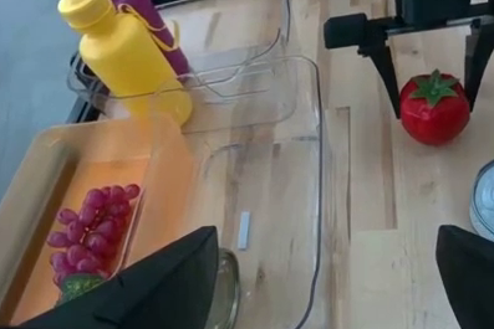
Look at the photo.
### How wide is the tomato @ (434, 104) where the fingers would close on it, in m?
0.059 m

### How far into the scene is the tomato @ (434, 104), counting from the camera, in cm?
35.7 cm

